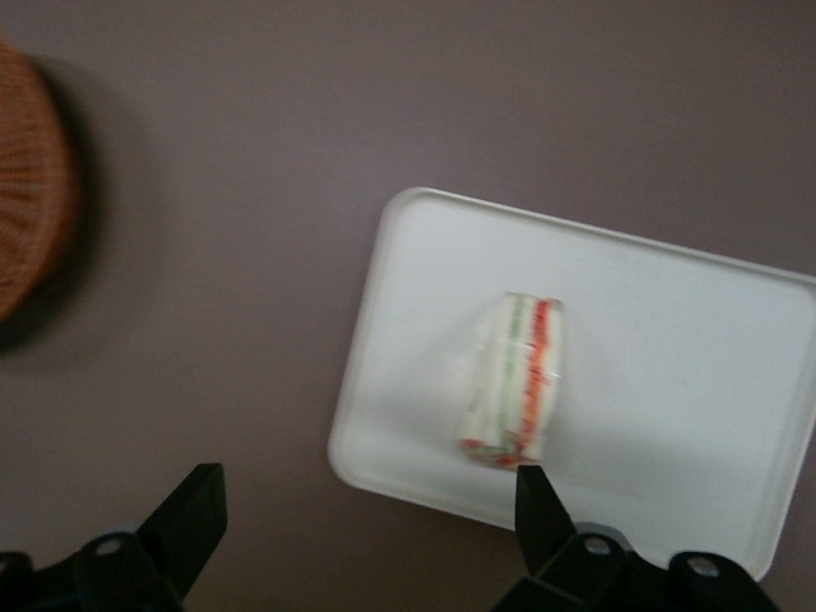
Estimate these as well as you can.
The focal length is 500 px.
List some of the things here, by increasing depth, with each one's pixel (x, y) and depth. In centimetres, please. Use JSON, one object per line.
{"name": "wrapped sandwich", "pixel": [509, 413], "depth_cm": 33.8}
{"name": "white tray", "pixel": [684, 420], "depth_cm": 41.1}
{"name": "brown wicker basket", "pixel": [37, 184], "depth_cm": 44.1}

